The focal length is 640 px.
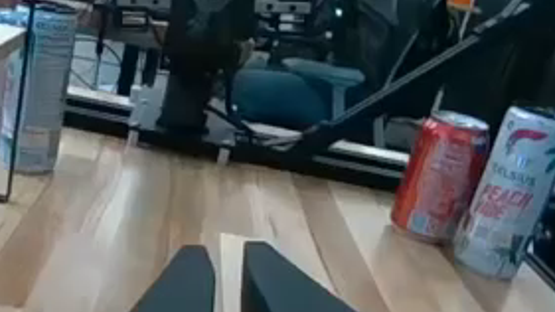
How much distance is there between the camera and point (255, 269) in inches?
3.71

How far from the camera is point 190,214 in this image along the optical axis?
591mm

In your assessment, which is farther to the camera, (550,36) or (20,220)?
(550,36)

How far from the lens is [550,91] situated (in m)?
0.798

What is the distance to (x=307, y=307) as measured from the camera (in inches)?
3.23

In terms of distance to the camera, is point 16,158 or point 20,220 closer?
point 20,220

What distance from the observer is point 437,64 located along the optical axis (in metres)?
0.767

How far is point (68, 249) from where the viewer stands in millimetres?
472

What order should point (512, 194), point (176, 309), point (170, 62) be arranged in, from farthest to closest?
point (170, 62) → point (512, 194) → point (176, 309)

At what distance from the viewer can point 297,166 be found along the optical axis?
78.6 centimetres

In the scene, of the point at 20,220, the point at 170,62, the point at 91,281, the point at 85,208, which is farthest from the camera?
the point at 170,62

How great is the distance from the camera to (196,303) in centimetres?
8.0

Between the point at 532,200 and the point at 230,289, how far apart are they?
0.566 metres

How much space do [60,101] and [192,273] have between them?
0.503 m

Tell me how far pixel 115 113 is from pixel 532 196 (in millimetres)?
464

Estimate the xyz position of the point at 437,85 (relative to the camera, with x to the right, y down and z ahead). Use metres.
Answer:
(0.178, -0.080, 0.780)

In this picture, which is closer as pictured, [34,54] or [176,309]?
[176,309]

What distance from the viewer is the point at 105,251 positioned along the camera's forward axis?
1.592 ft

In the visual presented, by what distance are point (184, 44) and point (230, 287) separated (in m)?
0.620

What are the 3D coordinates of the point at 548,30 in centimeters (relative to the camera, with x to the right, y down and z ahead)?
(28.9, -13.7, 76.5)

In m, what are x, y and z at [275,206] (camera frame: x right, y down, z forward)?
(-0.005, 0.051, 0.660)

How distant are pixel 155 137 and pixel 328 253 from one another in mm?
264

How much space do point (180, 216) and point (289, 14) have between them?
0.210m
